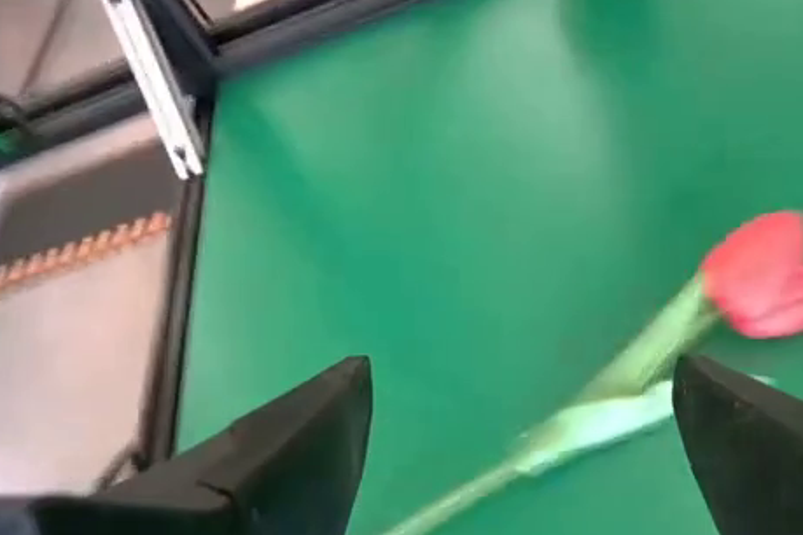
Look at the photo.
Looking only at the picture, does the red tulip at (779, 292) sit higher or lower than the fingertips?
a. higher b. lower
a
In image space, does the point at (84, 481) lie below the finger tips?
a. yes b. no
a
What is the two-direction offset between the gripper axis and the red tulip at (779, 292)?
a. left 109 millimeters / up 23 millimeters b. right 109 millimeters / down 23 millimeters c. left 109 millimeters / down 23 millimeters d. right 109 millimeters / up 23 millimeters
b
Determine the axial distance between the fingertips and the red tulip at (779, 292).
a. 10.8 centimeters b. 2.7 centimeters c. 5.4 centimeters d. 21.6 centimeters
a
